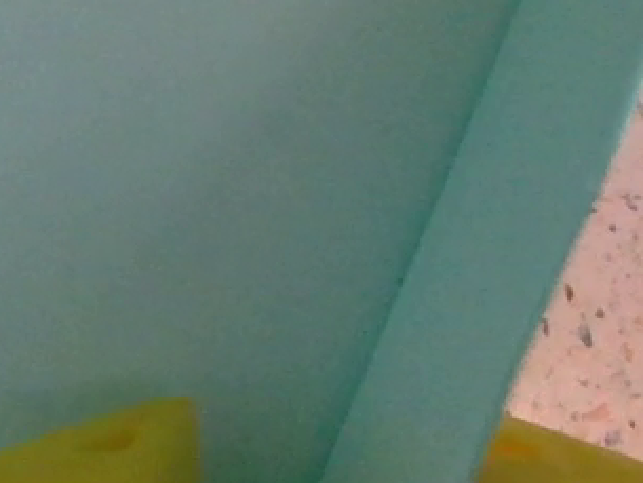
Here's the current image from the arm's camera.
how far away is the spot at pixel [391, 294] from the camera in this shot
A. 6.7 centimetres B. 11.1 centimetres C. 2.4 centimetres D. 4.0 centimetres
B.
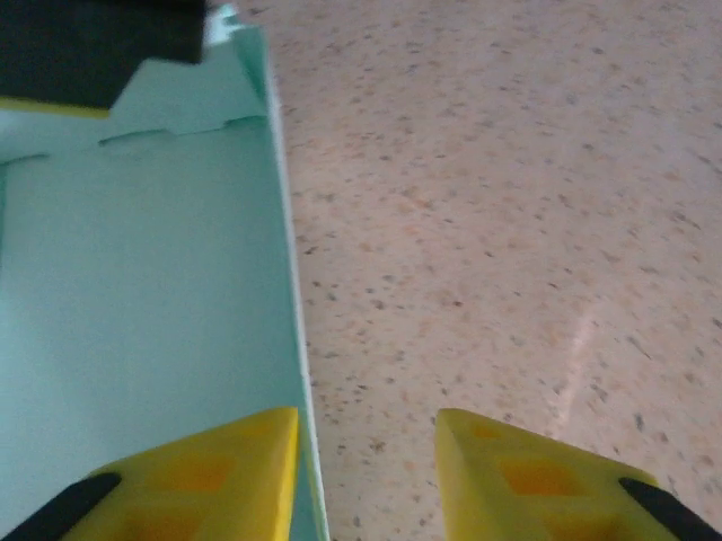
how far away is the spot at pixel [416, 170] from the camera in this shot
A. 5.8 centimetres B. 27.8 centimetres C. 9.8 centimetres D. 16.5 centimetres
D.
